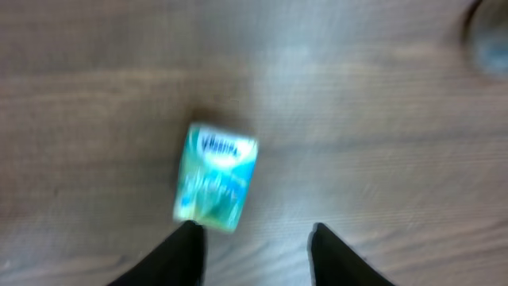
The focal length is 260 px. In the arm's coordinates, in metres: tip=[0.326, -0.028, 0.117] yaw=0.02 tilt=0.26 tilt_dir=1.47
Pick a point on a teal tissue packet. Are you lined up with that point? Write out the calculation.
Teal tissue packet: pixel (219, 156)
Where the gripper would land: (249, 164)
Error right in the picture ≈ -0.022 m
Error up in the picture ≈ 0.006 m
Picture right, in the arm's axes = (cos(yaw), sin(yaw)) = (cos(0.02), sin(0.02)) = (1.000, 0.020)
Picture up, in the arm's axes = (-sin(yaw), cos(yaw)) = (-0.020, 1.000)
Move = error right × picture right + error up × picture up = -0.022 × (1.000, 0.020) + 0.006 × (-0.020, 1.000) = (-0.022, 0.006) m
Goal = tip + move = (0.326, -0.028) + (-0.022, 0.006) = (0.304, -0.022) m
Distance to move = √((-0.022)² + 0.006²) = 0.023 m
Lined up (within 0.02 m)? 0.023 ≥ 0.02, so no
